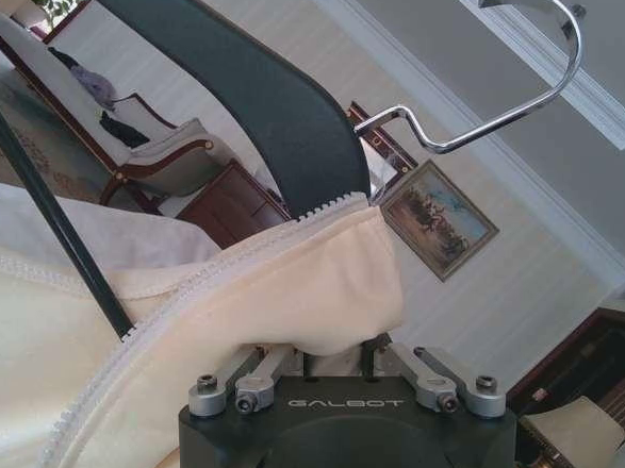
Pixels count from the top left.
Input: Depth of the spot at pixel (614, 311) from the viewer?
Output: 306 centimetres.
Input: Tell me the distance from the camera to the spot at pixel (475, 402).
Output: 11 centimetres.
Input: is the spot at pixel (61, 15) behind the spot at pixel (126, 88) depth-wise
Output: Yes.
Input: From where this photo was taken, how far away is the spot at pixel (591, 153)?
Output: 264 centimetres.
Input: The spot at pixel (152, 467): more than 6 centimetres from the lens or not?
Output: Yes.
